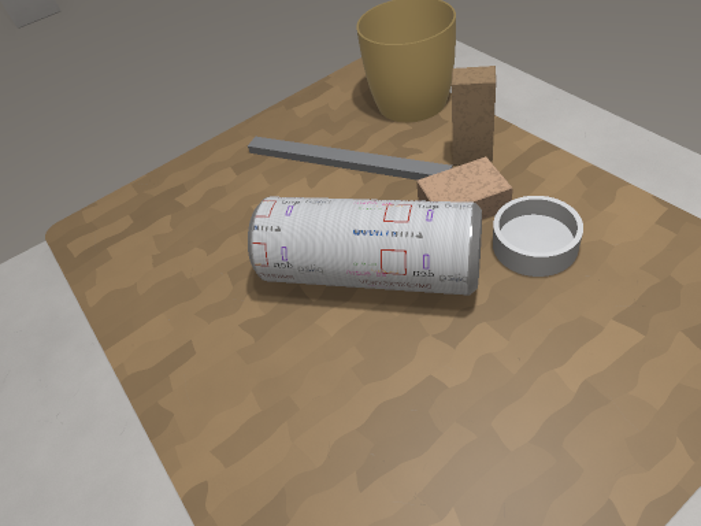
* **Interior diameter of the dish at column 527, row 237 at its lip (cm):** 4
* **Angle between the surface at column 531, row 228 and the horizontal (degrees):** 0
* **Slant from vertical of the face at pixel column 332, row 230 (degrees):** 62
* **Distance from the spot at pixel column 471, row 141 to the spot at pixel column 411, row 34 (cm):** 13
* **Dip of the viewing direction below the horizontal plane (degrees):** 48
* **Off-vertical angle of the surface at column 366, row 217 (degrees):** 83
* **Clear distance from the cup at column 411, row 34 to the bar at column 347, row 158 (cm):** 5
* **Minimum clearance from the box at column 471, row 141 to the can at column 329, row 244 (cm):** 8
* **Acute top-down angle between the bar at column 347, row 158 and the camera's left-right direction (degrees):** 24
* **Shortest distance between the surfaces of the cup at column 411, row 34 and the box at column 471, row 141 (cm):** 4
